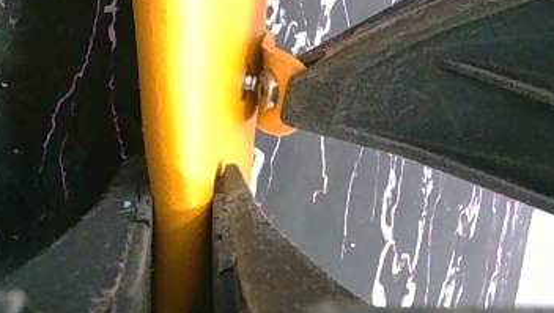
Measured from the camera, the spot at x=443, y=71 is 14.9 cm away.
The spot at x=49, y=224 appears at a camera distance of 13.9 cm.
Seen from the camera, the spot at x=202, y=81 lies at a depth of 11.0 cm.
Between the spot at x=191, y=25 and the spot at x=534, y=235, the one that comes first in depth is the spot at x=191, y=25.
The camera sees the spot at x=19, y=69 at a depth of 12.4 cm.
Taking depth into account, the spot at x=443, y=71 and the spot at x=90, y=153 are 7.8 cm apart.
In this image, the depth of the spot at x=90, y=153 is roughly 14.5 cm.
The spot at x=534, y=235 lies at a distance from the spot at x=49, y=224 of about 62.0 cm.
